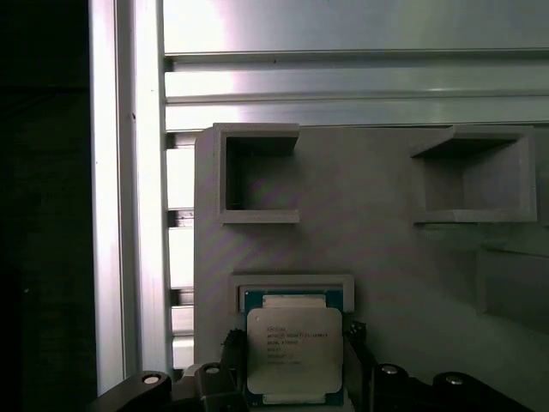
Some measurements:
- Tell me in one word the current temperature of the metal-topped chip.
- Unknown
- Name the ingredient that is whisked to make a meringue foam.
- Egg whites
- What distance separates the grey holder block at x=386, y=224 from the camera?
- 6.7 inches
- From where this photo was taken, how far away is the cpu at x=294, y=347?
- 5.9 inches
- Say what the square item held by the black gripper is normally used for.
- Running a computer's calculations
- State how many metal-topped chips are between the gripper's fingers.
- One
